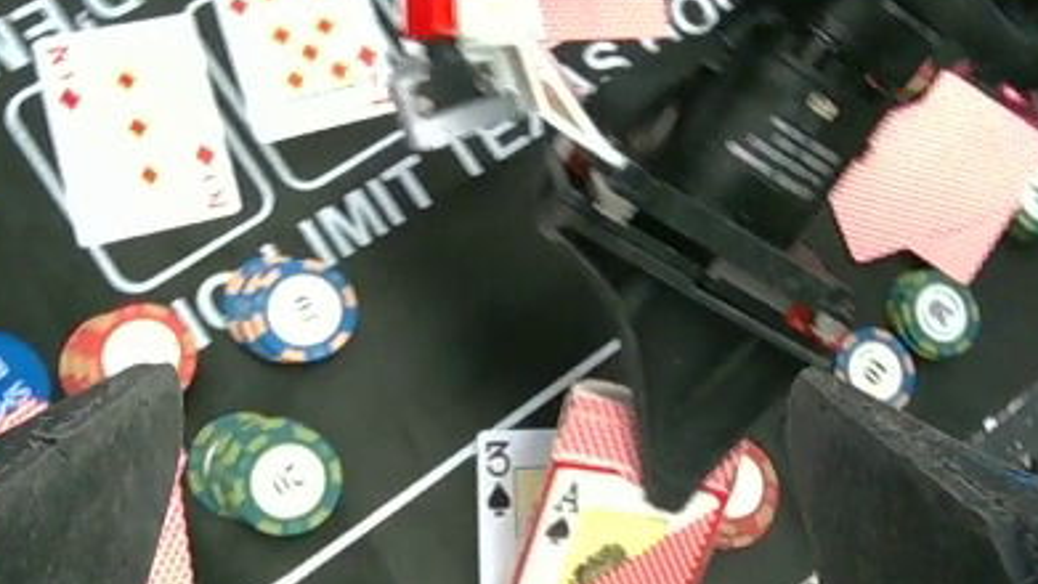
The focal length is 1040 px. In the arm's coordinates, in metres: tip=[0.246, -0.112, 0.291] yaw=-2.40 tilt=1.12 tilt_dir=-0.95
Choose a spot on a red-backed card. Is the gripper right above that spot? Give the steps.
Red-backed card: pixel (611, 569)
Going straight down, the gripper lands at: (321, 464)
Offset right in the image ≈ 0.106 m
Offset up in the image ≈ -0.037 m
Image right, in the arm's axes = (cos(yaw), sin(yaw)) = (cos(-2.40), sin(-2.40)) = (-0.737, -0.675)
Image up, in the arm's axes = (-sin(yaw), cos(yaw)) = (0.675, -0.737)
Move = offset right × image right + offset up × image up = 0.106 × (-0.737, -0.675) + (-0.037) × (0.675, -0.737) = (-0.103, -0.044) m
Target = tip + move = (0.246, -0.112) + (-0.103, -0.044) = (0.143, -0.156) m
Length of the move = √((-0.103)² + (-0.044)²) = 0.112 m
Lined up (within 0.02 m)? 0.112 ≥ 0.02, so no
